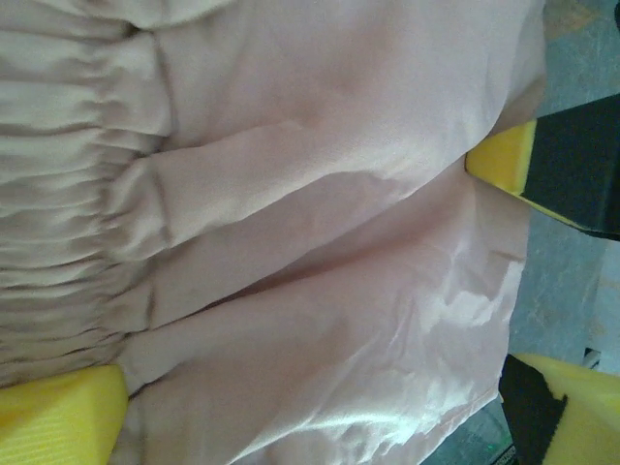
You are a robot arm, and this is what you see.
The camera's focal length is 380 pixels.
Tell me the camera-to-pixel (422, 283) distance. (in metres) 0.155 m
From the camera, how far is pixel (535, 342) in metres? 0.362 m
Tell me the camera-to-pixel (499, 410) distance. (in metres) 0.332 m
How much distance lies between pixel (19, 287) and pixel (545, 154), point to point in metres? 0.196 m
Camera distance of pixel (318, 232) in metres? 0.124 m
